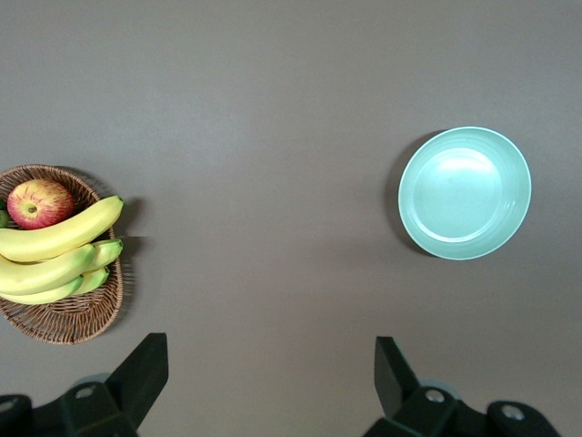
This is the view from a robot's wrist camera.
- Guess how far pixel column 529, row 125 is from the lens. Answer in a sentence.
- The estimated depth of pixel column 529, row 125 from the camera is 52.6 cm.
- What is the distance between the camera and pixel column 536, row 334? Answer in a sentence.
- From the viewpoint of this photo, pixel column 536, row 334 is 58.5 cm away.
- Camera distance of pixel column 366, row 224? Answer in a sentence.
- In camera coordinates, pixel column 366, row 224 has a depth of 55.1 cm.
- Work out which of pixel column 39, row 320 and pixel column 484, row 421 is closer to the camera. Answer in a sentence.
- Of pixel column 39, row 320 and pixel column 484, row 421, the shallower in depth is pixel column 484, row 421.
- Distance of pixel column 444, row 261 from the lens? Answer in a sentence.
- Measured from the camera, pixel column 444, row 261 is 56.2 cm away.
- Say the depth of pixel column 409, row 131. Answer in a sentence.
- Pixel column 409, row 131 lies at roughly 52.7 cm from the camera.
